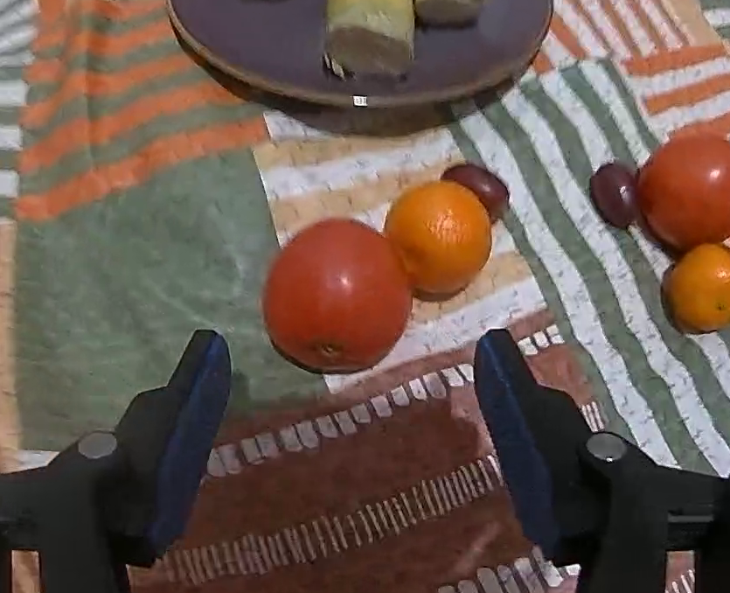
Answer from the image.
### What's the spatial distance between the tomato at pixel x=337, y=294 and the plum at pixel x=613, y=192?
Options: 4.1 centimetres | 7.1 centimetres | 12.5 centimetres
12.5 centimetres

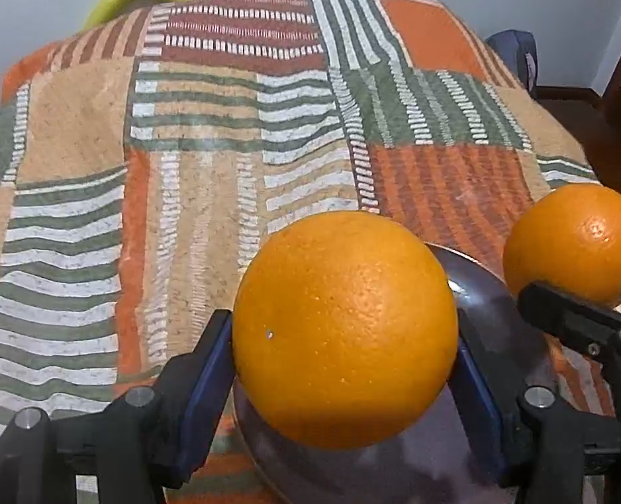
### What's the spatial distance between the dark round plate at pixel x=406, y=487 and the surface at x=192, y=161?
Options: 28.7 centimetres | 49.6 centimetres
28.7 centimetres

